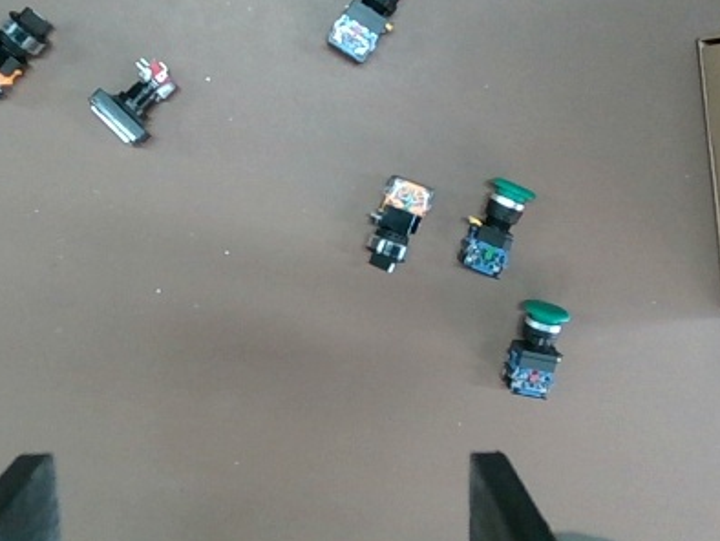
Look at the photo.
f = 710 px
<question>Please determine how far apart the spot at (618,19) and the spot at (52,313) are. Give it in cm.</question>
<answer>54.3 centimeters</answer>
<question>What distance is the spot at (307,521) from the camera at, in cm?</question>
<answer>66.0 centimeters</answer>
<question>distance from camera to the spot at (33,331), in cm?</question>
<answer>59.8 centimeters</answer>
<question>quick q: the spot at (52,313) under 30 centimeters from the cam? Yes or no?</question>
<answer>no</answer>
